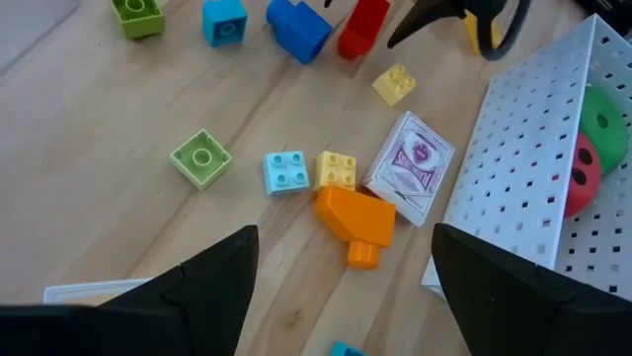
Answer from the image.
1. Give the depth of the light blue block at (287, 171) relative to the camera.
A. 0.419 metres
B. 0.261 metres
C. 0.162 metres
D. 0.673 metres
B
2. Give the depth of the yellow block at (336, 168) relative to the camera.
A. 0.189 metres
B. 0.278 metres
B
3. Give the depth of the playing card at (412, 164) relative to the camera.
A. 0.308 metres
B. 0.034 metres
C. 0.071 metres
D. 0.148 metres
A
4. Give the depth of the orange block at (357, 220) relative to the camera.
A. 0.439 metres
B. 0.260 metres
B
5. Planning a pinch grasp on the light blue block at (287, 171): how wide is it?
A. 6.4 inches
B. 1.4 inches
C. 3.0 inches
B
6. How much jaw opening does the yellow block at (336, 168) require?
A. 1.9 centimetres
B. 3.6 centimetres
B
